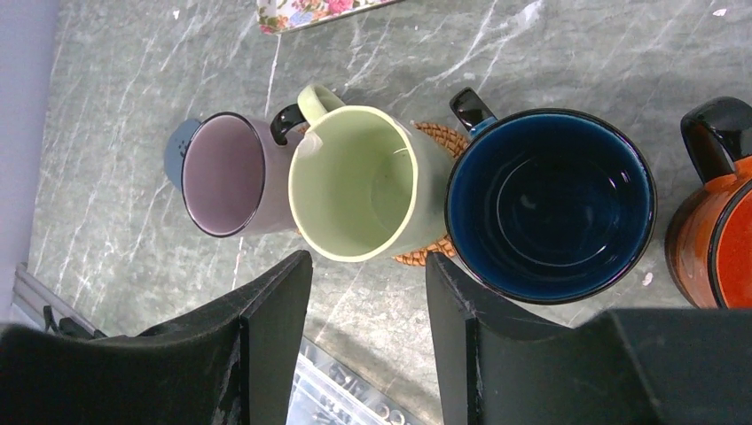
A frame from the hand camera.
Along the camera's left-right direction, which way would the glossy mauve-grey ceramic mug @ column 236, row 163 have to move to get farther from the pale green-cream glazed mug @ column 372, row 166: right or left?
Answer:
Left
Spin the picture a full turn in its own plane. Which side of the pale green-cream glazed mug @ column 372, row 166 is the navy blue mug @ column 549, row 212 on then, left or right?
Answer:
Right
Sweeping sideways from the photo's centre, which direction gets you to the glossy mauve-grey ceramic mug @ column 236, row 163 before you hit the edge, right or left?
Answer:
Left
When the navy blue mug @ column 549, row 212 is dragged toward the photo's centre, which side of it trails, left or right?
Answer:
Right
